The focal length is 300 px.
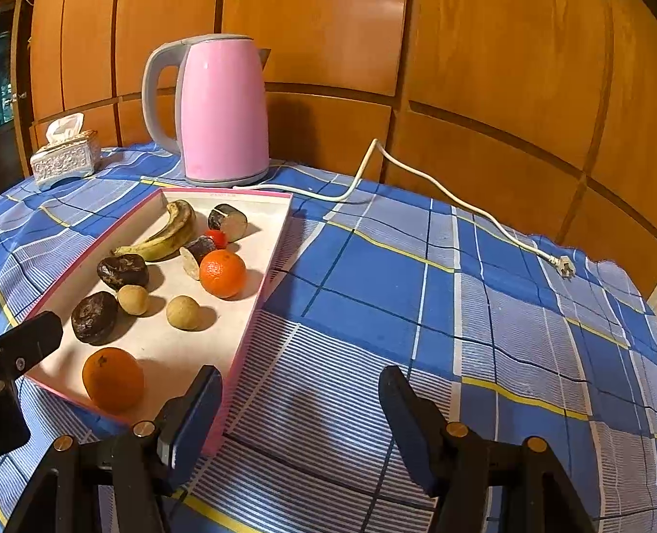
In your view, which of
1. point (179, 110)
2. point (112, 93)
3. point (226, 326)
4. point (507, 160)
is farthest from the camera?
point (112, 93)

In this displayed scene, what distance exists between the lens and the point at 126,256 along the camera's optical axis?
0.23 meters

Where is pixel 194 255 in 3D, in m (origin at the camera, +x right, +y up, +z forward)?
(-0.111, 0.010, 0.231)

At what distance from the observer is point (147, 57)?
20.03 inches

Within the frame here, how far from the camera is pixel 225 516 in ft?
0.35

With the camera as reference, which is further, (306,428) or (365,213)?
(365,213)

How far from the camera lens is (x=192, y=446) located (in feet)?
0.22

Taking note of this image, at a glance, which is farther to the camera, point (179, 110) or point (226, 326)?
point (179, 110)

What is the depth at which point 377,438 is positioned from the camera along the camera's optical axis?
160 millimetres

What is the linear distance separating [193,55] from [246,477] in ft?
1.56

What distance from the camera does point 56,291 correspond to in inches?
7.04

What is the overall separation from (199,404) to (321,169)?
1.784 feet

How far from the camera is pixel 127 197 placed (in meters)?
0.39

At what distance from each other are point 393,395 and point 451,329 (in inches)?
7.23

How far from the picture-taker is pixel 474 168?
475 mm

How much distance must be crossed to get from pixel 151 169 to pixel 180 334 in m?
0.47

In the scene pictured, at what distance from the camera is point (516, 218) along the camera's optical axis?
48.8cm

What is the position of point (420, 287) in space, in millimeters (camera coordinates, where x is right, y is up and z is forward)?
(95, -21, 299)

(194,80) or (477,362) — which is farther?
(194,80)

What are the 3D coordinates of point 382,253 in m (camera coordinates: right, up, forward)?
(0.061, 0.015, 0.333)

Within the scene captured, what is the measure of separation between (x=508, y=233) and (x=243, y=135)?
0.46 metres

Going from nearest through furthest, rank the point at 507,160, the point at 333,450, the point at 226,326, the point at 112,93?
1. the point at 333,450
2. the point at 226,326
3. the point at 507,160
4. the point at 112,93

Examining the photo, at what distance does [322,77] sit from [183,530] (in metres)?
0.61
